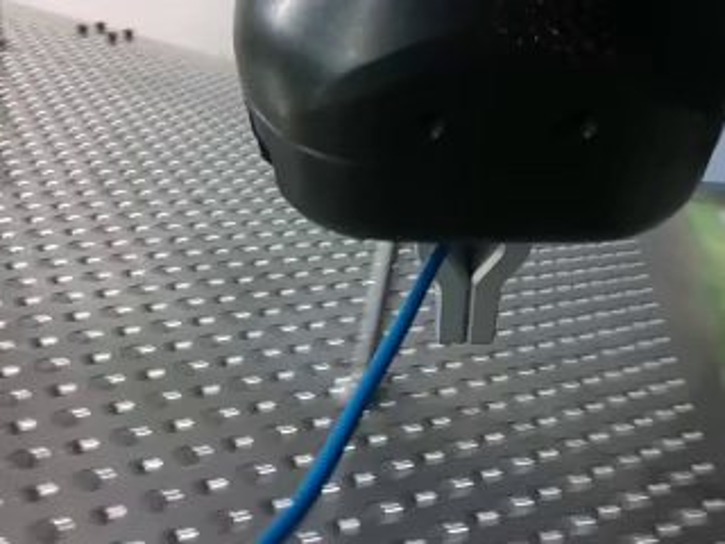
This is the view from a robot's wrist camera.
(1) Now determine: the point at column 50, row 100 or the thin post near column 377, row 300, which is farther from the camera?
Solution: the point at column 50, row 100
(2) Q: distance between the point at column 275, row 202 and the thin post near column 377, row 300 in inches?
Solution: around 7.1 inches
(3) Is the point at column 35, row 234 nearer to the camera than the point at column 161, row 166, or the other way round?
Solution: the point at column 35, row 234
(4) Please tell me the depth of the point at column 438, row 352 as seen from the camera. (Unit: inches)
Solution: around 11.4 inches
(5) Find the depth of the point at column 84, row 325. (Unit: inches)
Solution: around 10.4 inches
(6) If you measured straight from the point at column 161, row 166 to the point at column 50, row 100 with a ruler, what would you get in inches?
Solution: around 4.9 inches
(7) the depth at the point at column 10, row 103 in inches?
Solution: around 18.4 inches
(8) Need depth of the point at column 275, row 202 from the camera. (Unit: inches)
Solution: around 16.0 inches
